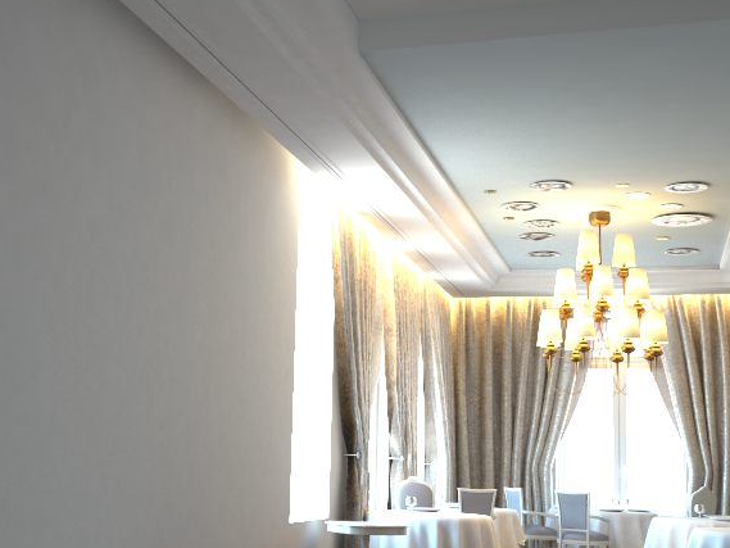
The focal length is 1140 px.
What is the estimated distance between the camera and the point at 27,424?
6.08 metres

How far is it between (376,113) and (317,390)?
3688mm

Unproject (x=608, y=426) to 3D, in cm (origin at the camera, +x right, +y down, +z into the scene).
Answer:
(505, 319, 2434)

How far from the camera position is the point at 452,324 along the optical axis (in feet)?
61.3

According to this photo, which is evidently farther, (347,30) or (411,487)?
(411,487)

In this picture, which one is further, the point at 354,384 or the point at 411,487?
the point at 411,487

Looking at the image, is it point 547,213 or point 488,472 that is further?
point 488,472

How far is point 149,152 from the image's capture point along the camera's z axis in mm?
7725

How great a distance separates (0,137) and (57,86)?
722 millimetres

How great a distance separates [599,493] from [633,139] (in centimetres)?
1495

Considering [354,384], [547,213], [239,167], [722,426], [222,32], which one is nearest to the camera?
[222,32]

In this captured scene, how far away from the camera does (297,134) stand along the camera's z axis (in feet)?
31.5

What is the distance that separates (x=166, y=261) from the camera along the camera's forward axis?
7962 mm

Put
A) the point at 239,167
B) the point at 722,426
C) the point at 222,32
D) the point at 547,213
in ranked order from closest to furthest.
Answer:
the point at 222,32 → the point at 239,167 → the point at 547,213 → the point at 722,426

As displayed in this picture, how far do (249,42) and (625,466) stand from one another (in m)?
12.2

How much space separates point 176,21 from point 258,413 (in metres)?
3.90

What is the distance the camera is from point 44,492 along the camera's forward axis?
20.5 feet

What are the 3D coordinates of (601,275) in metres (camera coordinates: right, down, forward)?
(2.54, 0.02, 12.68)

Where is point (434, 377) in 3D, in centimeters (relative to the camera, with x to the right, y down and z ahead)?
(100, 152, 1681)

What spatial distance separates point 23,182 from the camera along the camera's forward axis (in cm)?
610

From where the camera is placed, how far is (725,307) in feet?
58.2

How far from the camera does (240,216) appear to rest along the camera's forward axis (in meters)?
9.49

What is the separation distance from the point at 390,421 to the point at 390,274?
75.4 inches
